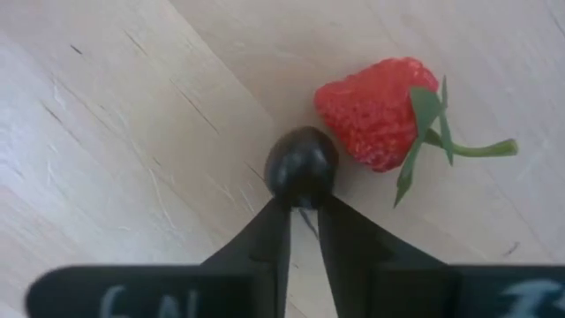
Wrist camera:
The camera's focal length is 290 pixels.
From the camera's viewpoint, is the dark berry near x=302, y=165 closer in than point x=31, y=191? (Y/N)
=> Y
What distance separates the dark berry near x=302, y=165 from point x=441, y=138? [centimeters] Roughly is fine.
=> About 4 centimeters apart.
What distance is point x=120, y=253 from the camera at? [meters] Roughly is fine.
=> About 0.11 meters from the camera.
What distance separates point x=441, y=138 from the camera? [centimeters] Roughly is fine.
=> About 8 centimeters.
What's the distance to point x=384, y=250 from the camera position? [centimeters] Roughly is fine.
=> Approximately 6 centimeters.
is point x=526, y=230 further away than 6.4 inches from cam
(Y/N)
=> N
